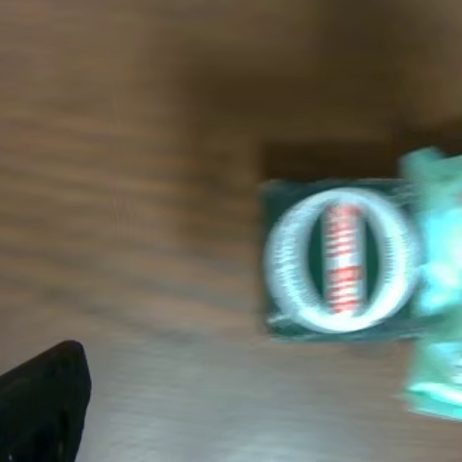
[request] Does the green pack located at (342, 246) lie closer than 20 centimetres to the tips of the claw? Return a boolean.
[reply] True
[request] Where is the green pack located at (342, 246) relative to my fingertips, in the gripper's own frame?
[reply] Right 1.9 centimetres; down 2.2 centimetres; forward 8.6 centimetres
